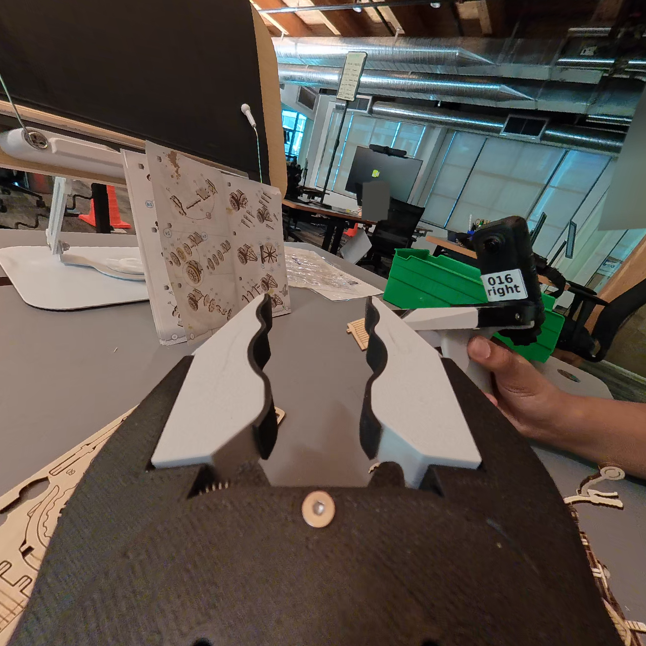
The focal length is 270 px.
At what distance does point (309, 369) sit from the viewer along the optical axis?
11.14 inches

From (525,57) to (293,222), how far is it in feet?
11.64

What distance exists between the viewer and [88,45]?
8.24 inches

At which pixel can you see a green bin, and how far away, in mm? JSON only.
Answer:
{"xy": [439, 280], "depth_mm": 481}

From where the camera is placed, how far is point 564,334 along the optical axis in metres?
1.72

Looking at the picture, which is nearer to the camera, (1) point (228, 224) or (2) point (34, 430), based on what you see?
(2) point (34, 430)

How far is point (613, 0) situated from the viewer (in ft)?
8.63

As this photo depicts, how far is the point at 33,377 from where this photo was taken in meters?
0.19

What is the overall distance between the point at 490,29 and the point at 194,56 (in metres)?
5.20

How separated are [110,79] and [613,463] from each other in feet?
1.80

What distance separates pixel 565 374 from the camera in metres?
0.48

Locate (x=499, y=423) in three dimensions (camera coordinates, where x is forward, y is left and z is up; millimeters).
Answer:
(71, -46, -26)

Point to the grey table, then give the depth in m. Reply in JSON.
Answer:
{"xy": [86, 367], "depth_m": 0.207}

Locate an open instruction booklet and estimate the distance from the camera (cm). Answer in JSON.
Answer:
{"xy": [209, 244], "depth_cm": 27.2}

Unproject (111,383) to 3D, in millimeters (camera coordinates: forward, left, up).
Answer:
(202, 156, -44)

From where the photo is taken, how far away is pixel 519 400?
0.24m

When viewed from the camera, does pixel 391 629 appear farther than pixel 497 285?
No

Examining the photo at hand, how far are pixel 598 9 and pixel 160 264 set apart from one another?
5.08 m

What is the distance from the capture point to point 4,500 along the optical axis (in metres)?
0.13

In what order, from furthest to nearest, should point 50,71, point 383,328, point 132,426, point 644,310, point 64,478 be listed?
point 644,310
point 50,71
point 64,478
point 383,328
point 132,426
